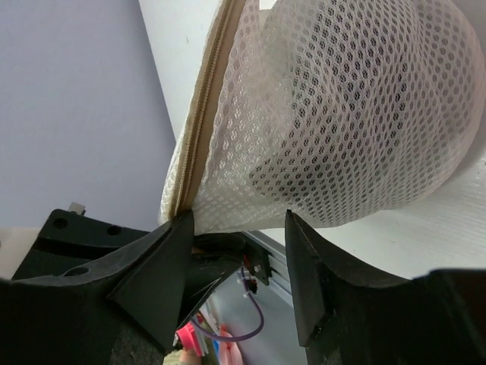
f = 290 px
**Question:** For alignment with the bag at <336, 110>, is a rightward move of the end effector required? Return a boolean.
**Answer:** true

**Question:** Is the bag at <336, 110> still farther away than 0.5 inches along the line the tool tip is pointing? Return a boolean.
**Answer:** true

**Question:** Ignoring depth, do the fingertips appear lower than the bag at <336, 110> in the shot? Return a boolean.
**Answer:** true

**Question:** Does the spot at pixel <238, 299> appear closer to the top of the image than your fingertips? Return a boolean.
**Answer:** false

